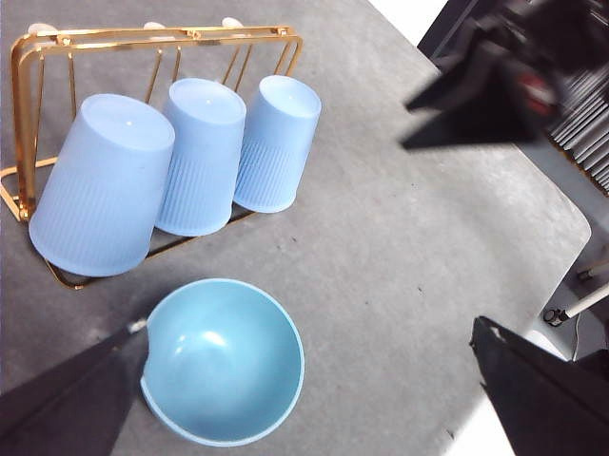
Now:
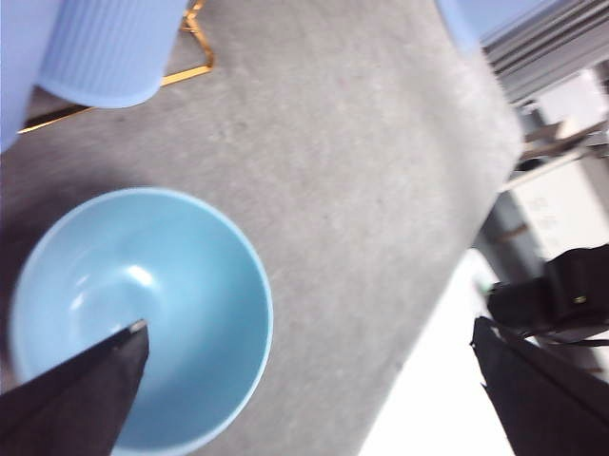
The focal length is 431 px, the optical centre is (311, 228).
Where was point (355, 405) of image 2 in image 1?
out of view
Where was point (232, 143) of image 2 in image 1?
[286, 253]
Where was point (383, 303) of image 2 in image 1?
[430, 375]
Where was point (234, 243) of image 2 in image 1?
[276, 313]
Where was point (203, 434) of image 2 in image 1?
[250, 438]
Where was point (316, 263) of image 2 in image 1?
[359, 339]
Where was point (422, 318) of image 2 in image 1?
[475, 392]
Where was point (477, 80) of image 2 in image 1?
[522, 180]
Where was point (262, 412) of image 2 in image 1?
out of view
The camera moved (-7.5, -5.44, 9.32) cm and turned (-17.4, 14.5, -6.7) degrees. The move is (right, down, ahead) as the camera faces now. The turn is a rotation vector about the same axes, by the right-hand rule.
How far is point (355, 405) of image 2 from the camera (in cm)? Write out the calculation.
In image 1: out of view, so can't triangulate
Depth by eye ≈ 34.1 cm
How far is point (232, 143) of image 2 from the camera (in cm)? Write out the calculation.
In image 1: (286, 253)
Lens distortion: small
Without the rotation = (286, 253) rotated by (17.4, -14.5, 6.7) degrees = (174, 107)
Shift in x = 174 - 232 = -58 px
Pixels from centre = 174 - 311 = -137 px
Depth = (focal length × move right - pixels from centre × move ahead) / shift = (431 × (-7.5) - (-137) × 9.32) / (-58) = (-3232.5 - (-1276.84)) / (-58) = -1955.66 / (-58) = 33.7 cm
